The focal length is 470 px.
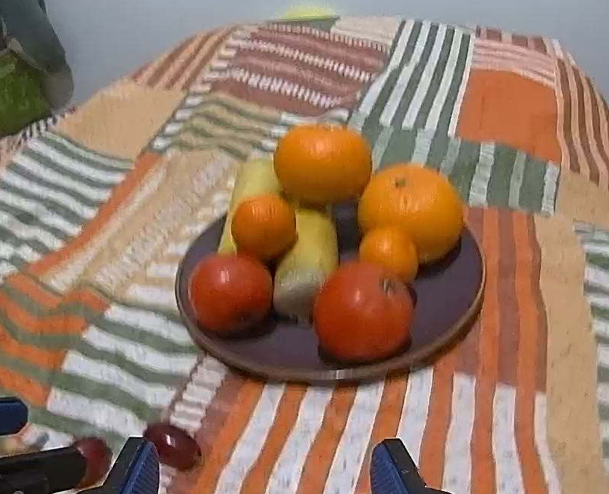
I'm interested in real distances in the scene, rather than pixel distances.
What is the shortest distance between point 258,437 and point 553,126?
0.47 meters

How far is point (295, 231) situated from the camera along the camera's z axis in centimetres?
27.2

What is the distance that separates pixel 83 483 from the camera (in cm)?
17.3

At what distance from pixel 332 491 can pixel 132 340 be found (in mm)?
152

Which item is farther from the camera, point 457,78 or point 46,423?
point 457,78

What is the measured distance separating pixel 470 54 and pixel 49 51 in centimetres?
139.0

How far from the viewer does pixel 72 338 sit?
255 millimetres

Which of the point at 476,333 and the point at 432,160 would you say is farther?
the point at 432,160

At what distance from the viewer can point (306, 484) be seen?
0.584ft

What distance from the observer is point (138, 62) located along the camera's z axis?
1.45 m

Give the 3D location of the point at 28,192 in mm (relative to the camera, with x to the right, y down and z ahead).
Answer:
(-262, -63, 395)

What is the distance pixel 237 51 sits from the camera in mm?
556

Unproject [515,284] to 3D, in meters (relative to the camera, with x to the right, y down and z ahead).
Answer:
(0.134, 0.019, 0.277)

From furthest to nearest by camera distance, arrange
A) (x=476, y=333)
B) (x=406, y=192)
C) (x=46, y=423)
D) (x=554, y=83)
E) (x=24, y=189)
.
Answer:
(x=554, y=83)
(x=24, y=189)
(x=406, y=192)
(x=476, y=333)
(x=46, y=423)

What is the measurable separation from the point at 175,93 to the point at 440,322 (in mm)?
421

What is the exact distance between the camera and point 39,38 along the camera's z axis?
129.9 centimetres

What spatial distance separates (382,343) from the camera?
0.704 feet

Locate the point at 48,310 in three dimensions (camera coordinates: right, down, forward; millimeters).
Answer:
(-181, 40, 296)

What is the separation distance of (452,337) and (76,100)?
5.660ft

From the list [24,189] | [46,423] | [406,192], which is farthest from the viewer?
[24,189]

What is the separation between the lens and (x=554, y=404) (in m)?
0.22

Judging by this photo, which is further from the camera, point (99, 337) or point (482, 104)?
point (482, 104)

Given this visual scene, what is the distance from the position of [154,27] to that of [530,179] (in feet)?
4.38
